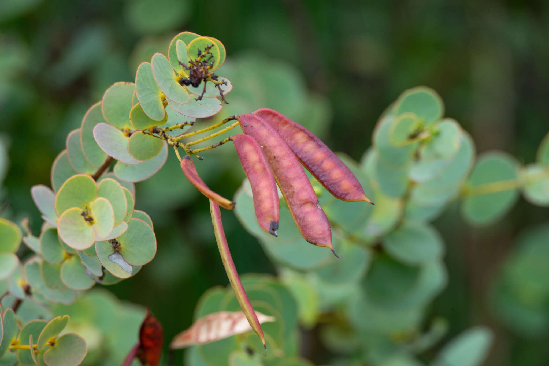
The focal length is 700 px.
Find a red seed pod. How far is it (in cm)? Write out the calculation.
Position in the image: (290, 181)
Edge pixels: (252, 114), (334, 253)
Apparent size = sqrt((334 - 252)**2 + (253 - 114)**2) = 161 px
Actual size ~ 5.8 cm
Depth = focal length * actual size / apparent size = 700 * 5.8 / 161 = 25.2 cm
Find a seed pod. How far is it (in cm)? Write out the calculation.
Position in the image: (234, 272)
Edge pixels: (210, 200), (266, 350)
Apparent size = sqrt((266 - 210)**2 + (350 - 200)**2) = 160 px
Actual size ~ 5.7 cm
Depth = focal length * actual size / apparent size = 700 * 5.7 / 160 = 24.9 cm
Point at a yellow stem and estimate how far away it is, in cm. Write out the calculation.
Position in the image: (204, 129)
Edge pixels: (173, 140), (234, 118)
Apparent size = sqrt((234 - 173)**2 + (140 - 118)**2) = 65 px
Actual size ~ 2.4 cm
Depth = focal length * actual size / apparent size = 700 * 2.4 / 65 = 25.8 cm
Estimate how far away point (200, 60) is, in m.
0.269
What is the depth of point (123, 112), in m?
0.289
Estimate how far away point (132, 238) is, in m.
0.271
